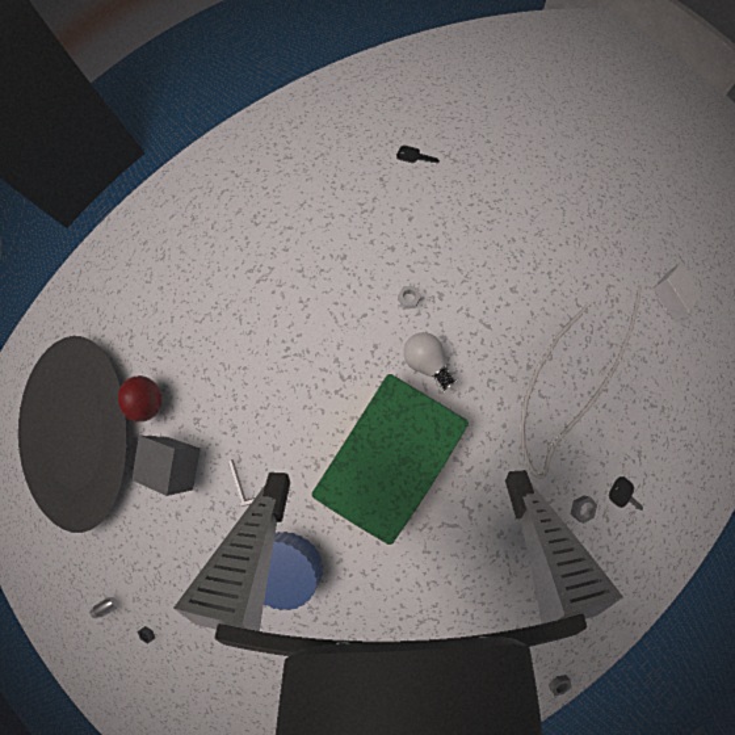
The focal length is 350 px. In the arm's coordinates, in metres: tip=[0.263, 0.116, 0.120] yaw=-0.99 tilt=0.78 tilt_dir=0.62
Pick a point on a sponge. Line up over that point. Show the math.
Sponge: at (390, 460)
Where the gripper would land if lowered straight down: (396, 464)
Error right in the picture: about -0.004 m
Error up in the picture: about 0.003 m
Picture right, in the arm's axes = (cos(yaw), sin(yaw)) = (cos(-0.99), sin(-0.99)) = (0.549, -0.836)
Picture up, in the arm's axes = (-sin(yaw), cos(yaw)) = (0.836, 0.549)
Move = error right * picture right + error up * picture up = -0.004 * (0.549, -0.836) + 0.003 * (0.836, 0.549) = (0.000, 0.005) m
Goal = tip + move = (0.263, 0.116) + (0.000, 0.005) = (0.263, 0.121) m
Distance to move = sqrt(0.000^2 + 0.005^2) = 0.005 m
Lined up already (within 0.02 m)? 0.005 < 0.02, so yes
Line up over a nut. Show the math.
Nut: at (414, 293)
Where the gripper would land if lowered straight down: (396, 464)
Error right in the picture: about 0.015 m
Error up in the picture: about 0.129 m
Picture right, in the arm's axes = (cos(yaw), sin(yaw)) = (cos(-0.99), sin(-0.99)) = (0.549, -0.836)
Picture up, in the arm's axes = (-sin(yaw), cos(yaw)) = (0.836, 0.549)
Move = error right * picture right + error up * picture up = 0.015 * (0.549, -0.836) + 0.129 * (0.836, 0.549) = (0.116, 0.058) m
Goal = tip + move = (0.263, 0.116) + (0.116, 0.058) = (0.379, 0.174) m
Distance to move = sqrt(0.116^2 + 0.058^2) = 0.130 m
Lined up already (within 0.02 m)? 0.130 >= 0.02, so no
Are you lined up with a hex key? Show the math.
Hex key: at (239, 484)
Where the gripper would land if lowered straight down: (396, 464)
Error right in the picture: about -0.121 m
Error up in the picture: about -0.024 m
Picture right, in the arm's axes = (cos(yaw), sin(yaw)) = (cos(-0.99), sin(-0.99)) = (0.549, -0.836)
Picture up, in the arm's axes = (-sin(yaw), cos(yaw)) = (0.836, 0.549)
Move = error right * picture right + error up * picture up = -0.121 * (0.549, -0.836) + (-0.024) * (0.836, 0.549) = (-0.086, 0.088) m
Goal = tip + move = (0.263, 0.116) + (-0.086, 0.088) = (0.177, 0.204) m
Distance to move = sqrt((-0.086)^2 + 0.088^2) = 0.123 m
Lined up (within 0.02 m)? 0.123 >= 0.02, so no
